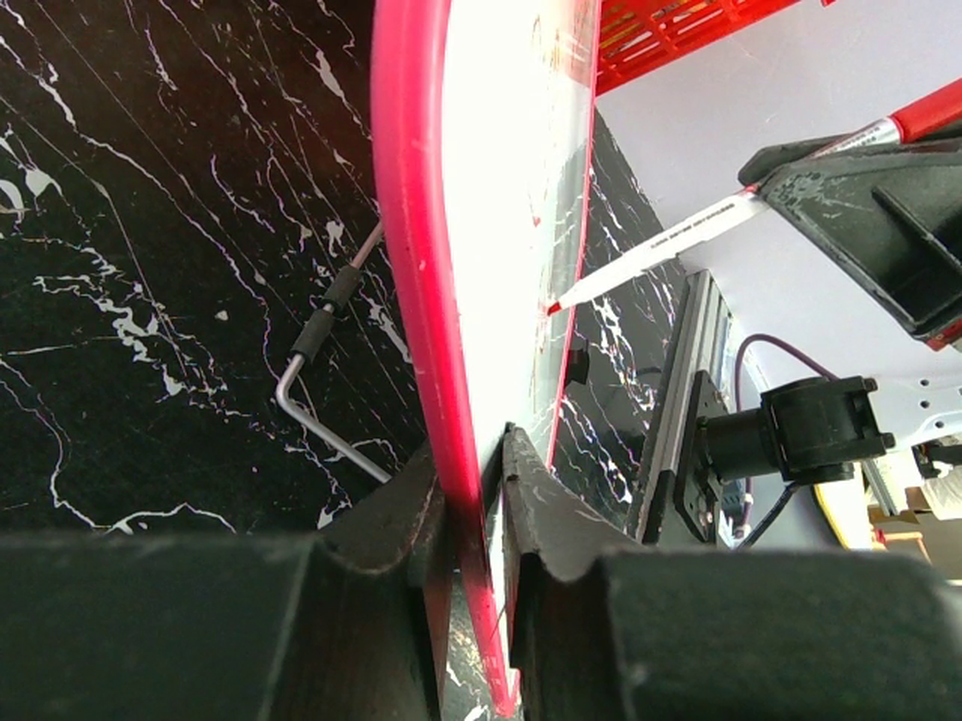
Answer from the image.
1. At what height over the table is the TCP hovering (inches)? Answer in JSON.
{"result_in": 4.7}
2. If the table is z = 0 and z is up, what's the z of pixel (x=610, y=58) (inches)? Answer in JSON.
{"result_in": 2.8}
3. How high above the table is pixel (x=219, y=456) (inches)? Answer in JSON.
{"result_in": 0.0}
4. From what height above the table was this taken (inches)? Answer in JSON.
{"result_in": 8.5}
